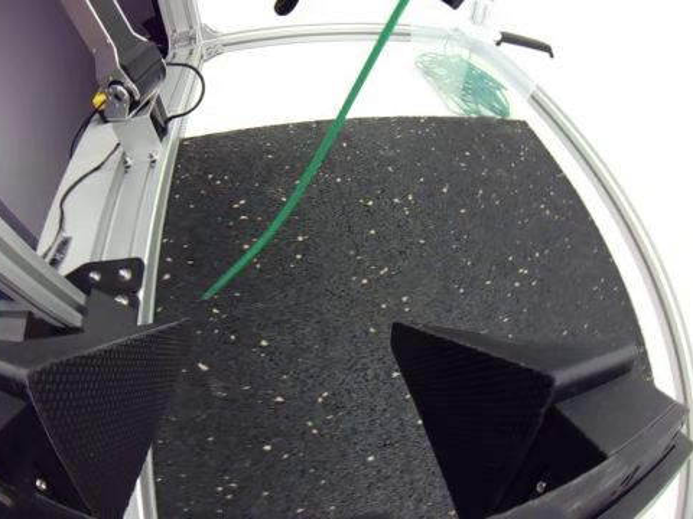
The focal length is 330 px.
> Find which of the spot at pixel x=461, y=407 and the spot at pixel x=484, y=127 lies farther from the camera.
the spot at pixel x=484, y=127
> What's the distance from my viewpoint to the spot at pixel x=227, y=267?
31.6cm
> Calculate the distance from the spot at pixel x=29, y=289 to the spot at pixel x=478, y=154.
52.5cm
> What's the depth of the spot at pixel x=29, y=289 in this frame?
13.7cm
